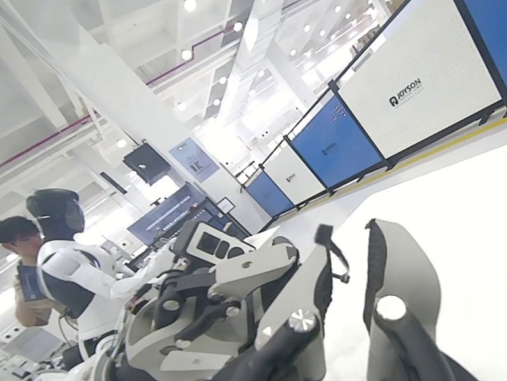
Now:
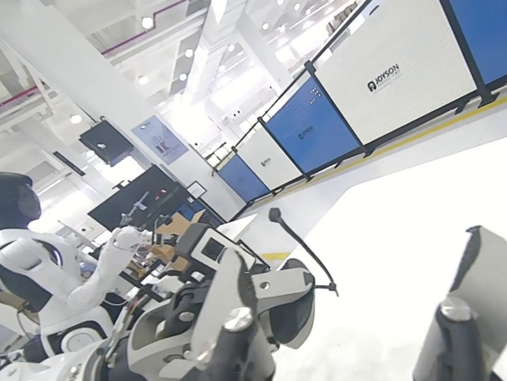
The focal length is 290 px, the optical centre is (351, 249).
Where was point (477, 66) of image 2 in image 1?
[501, 76]
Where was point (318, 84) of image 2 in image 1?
[341, 102]
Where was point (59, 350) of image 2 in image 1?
[92, 355]
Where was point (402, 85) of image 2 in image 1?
[424, 99]
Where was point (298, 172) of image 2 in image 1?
[322, 187]
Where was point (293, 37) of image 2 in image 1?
[319, 61]
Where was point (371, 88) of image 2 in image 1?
[393, 103]
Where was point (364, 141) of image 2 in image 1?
[386, 155]
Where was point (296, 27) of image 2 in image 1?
[322, 51]
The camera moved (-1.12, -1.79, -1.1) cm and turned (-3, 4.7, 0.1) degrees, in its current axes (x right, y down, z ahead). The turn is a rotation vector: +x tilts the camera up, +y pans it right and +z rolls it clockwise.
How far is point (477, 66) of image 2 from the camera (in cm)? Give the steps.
Same point in image 1: (501, 76)
Lens distortion: small
With the camera's turn undone = (501, 76) rotated by (3, -4.7, -0.1) degrees = (476, 62)
Shift in y = 62 − 66 = -4 px, too small to triangulate
Depth by eye ≈ 204.3 cm
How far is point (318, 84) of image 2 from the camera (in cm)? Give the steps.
Same point in image 1: (341, 102)
Lens distortion: small
With the camera's turn undone = (341, 102) rotated by (3, -4.7, -0.1) degrees = (316, 81)
Shift in y = 81 − 84 = -3 px, too small to triangulate
Depth by eye ≈ 275.7 cm
